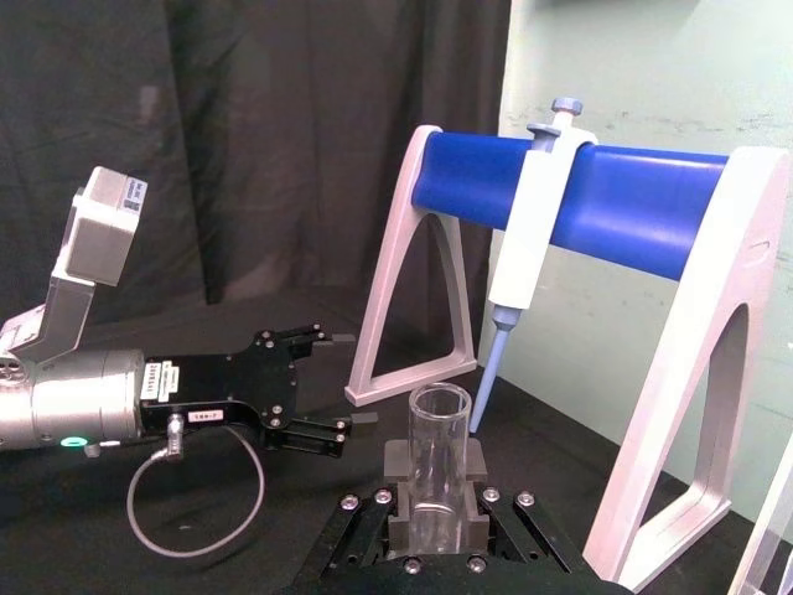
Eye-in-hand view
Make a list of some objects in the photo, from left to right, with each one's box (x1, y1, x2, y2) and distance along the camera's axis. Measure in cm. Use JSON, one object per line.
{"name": "blue and white rack", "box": [346, 109, 791, 590], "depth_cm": 24.6}
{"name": "white and blue pipette", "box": [470, 98, 596, 433], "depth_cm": 30.5}

